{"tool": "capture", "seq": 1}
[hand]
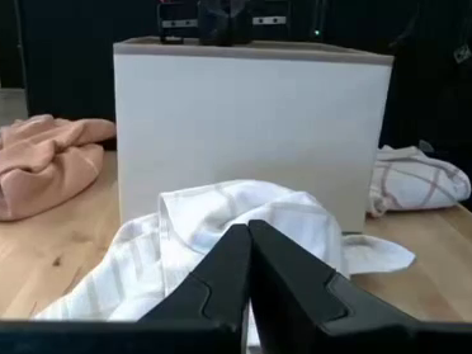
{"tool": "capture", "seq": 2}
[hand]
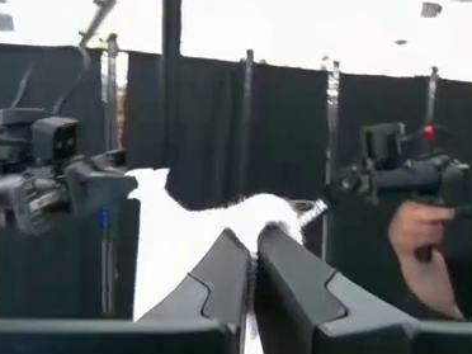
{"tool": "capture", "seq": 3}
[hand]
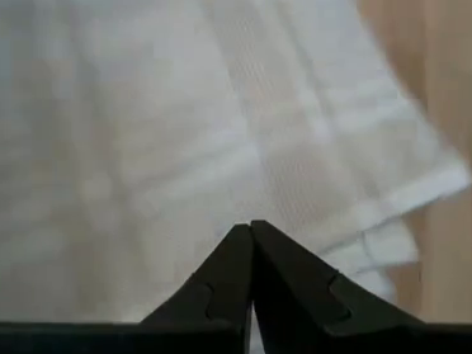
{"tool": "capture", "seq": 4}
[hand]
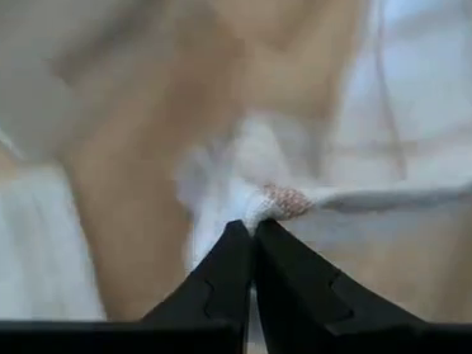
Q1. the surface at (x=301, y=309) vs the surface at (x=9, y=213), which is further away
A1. The surface at (x=9, y=213)

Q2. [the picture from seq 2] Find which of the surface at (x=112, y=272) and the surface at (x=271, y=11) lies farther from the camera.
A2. The surface at (x=271, y=11)

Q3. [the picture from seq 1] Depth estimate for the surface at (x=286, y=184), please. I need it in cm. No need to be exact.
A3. 49cm

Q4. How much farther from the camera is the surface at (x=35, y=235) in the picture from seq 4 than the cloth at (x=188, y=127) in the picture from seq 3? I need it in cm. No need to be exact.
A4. 21cm

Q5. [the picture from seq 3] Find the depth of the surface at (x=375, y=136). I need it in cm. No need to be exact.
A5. 19cm

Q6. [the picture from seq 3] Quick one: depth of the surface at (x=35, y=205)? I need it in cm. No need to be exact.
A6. 13cm

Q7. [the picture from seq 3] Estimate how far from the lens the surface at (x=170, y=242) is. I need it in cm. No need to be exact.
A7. 14cm

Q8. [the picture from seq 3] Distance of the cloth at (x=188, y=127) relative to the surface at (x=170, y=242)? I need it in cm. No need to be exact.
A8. 4cm

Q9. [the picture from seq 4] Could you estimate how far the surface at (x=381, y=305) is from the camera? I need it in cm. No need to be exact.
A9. 6cm

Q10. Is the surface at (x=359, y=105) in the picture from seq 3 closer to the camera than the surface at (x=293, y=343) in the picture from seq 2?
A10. No

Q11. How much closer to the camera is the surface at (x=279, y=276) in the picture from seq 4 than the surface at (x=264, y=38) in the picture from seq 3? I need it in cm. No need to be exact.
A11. 11cm

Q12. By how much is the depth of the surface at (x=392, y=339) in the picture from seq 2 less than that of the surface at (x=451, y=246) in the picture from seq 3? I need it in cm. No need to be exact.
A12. 15cm

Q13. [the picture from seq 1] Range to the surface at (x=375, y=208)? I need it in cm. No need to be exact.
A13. 57cm

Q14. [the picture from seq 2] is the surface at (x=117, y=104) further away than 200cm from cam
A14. No

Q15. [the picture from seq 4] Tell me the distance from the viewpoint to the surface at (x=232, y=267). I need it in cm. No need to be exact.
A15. 8cm

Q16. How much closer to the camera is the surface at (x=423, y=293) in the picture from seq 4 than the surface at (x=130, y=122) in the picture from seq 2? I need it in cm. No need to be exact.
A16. 98cm

